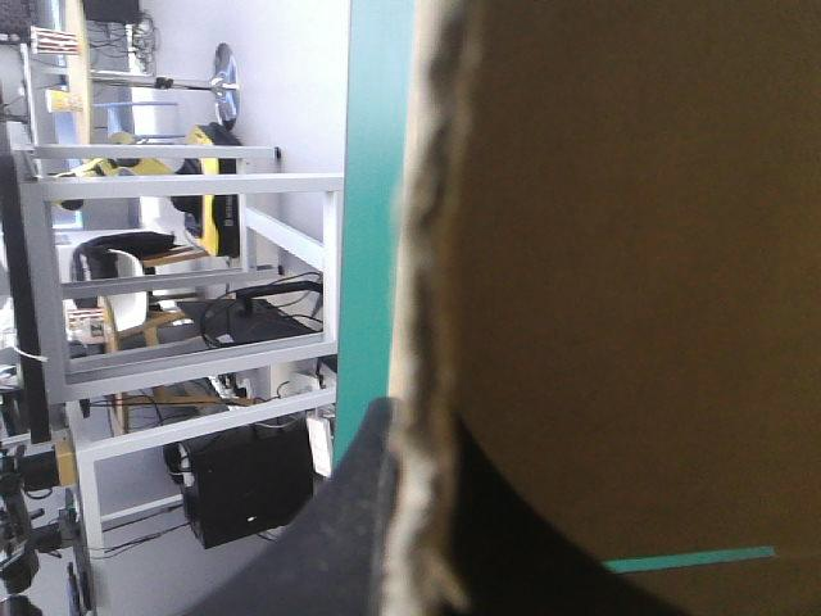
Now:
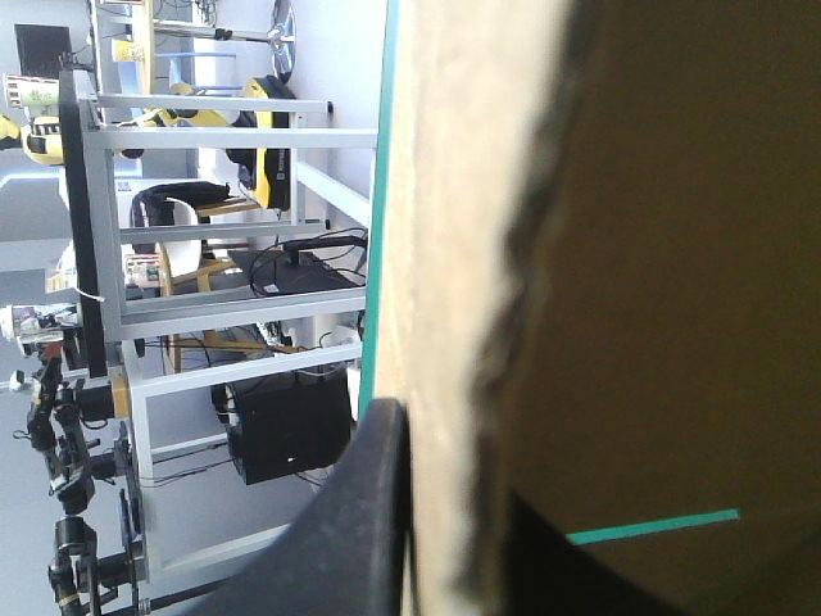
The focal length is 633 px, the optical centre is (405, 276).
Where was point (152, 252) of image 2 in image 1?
[95, 306]
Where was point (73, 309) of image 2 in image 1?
[12, 371]
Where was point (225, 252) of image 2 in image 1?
[172, 303]
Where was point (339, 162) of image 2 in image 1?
[289, 206]
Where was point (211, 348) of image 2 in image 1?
[161, 404]
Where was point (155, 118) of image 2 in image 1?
[95, 168]
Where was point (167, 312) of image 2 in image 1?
[115, 369]
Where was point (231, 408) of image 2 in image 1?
[186, 468]
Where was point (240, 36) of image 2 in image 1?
[181, 84]
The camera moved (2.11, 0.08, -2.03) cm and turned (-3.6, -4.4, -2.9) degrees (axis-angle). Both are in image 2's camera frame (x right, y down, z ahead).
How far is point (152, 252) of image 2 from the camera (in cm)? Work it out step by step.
Match in image 1: (95, 306)
Lens distortion: small
Without the rotation = (95, 306) rotated by (3.6, 4.4, 2.9) degrees = (153, 252)
Parallax in x = 153 - 152 = 1 px, too small to triangulate
Estimated depth ≈ 313.2 cm
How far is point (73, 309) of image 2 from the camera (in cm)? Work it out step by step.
Match in image 1: (12, 371)
Lens distortion: small
Without the rotation = (12, 371) rotated by (3.6, 4.4, 2.9) degrees = (76, 310)
Parallax in x = 76 - 73 = 3 px, too small to triangulate
Estimated depth ≈ 176.4 cm
